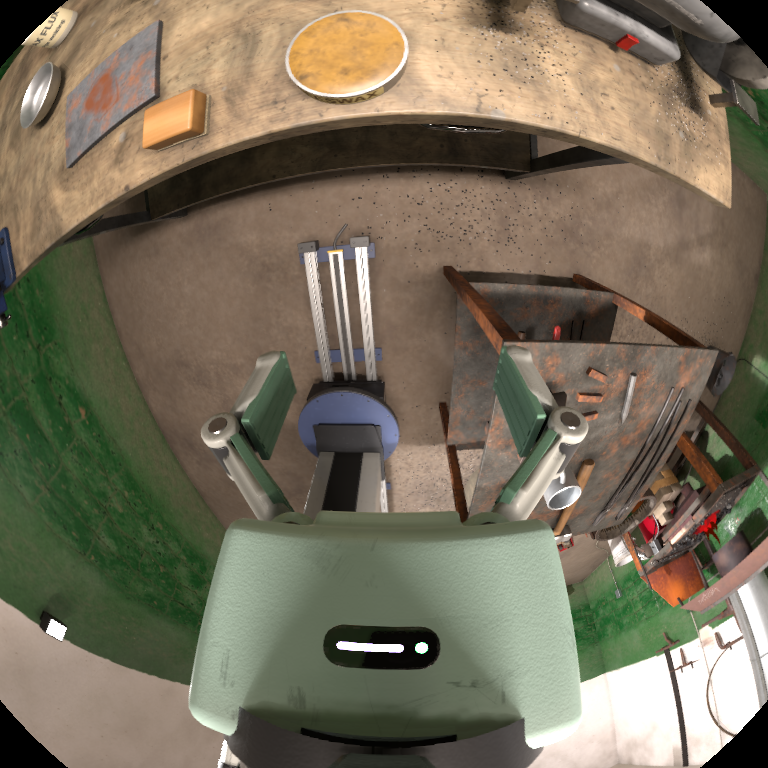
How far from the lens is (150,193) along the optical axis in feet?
2.301

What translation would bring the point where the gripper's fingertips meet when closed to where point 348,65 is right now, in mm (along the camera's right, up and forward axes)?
(-35, 267, 16)

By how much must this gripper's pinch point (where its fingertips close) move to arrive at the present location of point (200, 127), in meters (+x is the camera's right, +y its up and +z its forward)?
(-0.185, 0.245, 0.041)

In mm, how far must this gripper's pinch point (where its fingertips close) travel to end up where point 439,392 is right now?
1291

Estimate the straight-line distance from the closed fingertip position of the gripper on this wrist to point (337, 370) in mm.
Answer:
1243

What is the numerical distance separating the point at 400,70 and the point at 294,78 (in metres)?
0.093

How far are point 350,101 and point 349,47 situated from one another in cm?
5.9

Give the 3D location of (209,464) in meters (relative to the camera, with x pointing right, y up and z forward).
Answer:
(-1.217, -0.561, 1.797)

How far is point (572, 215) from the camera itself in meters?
0.920

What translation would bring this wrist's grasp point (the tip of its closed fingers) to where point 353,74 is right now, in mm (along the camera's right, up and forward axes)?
(-30, 257, 21)

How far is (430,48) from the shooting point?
0.150m

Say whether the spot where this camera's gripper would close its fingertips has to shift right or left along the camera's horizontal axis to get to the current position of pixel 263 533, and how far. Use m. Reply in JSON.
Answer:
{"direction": "left", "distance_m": 0.029}

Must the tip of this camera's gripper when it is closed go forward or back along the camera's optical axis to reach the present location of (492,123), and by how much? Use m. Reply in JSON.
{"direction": "forward", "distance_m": 0.067}

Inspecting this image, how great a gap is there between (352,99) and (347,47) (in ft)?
0.191

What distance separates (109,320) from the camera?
1.197 metres

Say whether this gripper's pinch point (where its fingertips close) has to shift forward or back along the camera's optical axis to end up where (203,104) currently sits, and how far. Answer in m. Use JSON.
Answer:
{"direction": "forward", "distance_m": 0.028}

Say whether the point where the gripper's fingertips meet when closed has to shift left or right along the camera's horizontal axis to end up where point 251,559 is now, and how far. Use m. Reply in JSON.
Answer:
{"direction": "left", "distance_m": 0.030}

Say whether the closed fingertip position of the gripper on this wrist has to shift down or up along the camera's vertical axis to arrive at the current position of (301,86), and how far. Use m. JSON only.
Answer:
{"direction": "up", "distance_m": 0.253}

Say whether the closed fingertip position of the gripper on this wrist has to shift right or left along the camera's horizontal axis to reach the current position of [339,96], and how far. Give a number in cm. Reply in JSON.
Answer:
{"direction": "left", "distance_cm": 4.2}

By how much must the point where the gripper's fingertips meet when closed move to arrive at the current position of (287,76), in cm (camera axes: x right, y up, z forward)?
(-9.7, 28.8, 3.2)
